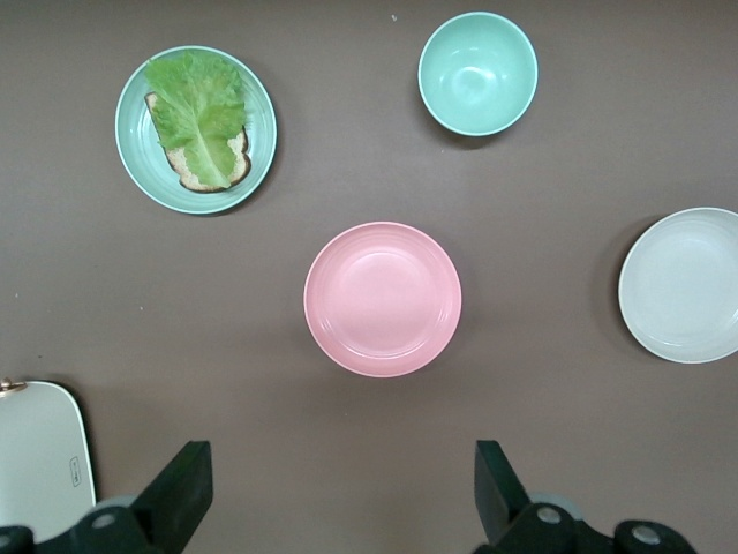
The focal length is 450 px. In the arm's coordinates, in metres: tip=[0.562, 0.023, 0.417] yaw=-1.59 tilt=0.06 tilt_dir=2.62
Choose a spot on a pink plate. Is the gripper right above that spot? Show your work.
Pink plate: at (383, 289)
Spot straight below the gripper: (374, 282)
Gap right in the picture ≈ 0.011 m
Gap up in the picture ≈ -0.008 m
Picture right, in the arm's axes = (cos(yaw), sin(yaw)) = (cos(-1.59), sin(-1.59)) = (-0.019, -1.000)
Picture up, in the arm's axes = (-sin(yaw), cos(yaw)) = (1.000, -0.019)
Move = gap right × picture right + gap up × picture up = 0.011 × (-0.019, -1.000) + (-0.008) × (1.000, -0.019) = (-0.008, -0.011) m
New position = tip + move = (0.562, 0.023) + (-0.008, -0.011) = (0.554, 0.012) m
Distance to move = √((-0.008)² + (-0.011)²) = 0.014 m
Lined up (within 0.02 m)? 0.014 < 0.02, so yes
